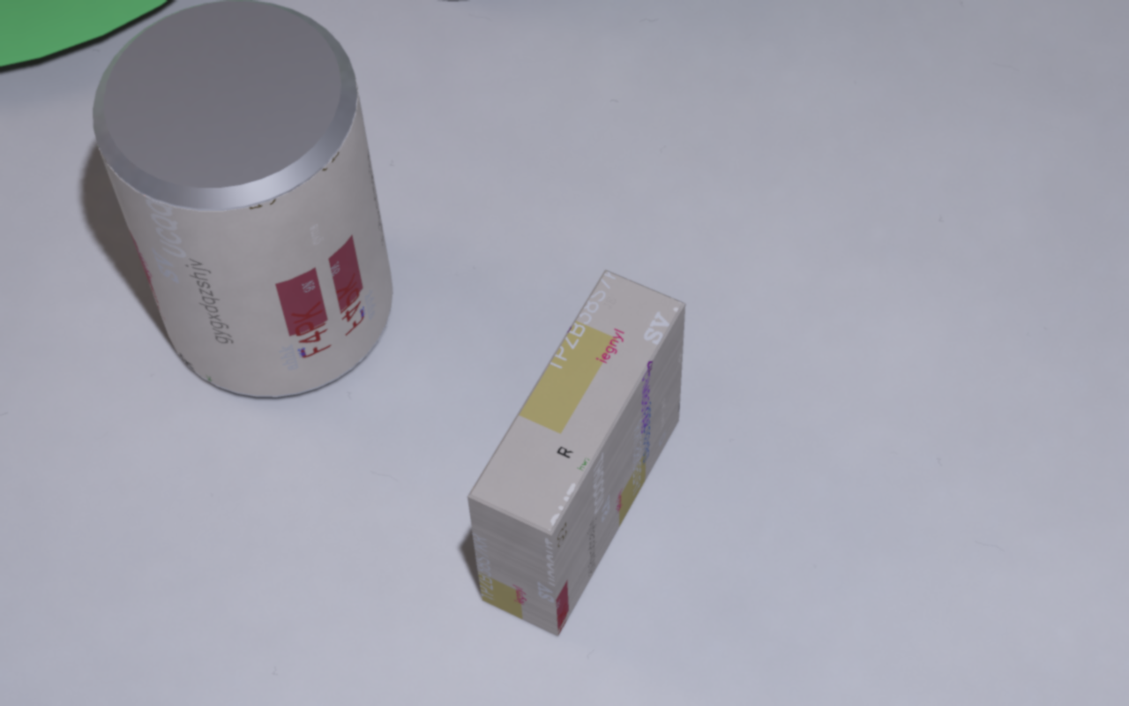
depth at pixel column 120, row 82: 54.8cm
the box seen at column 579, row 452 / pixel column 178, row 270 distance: 12.9cm
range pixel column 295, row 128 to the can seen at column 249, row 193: 2.3cm
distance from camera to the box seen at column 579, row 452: 53.0cm
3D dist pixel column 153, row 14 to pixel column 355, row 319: 17.2cm
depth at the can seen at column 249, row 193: 52.9cm
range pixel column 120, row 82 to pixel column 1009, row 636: 30.0cm
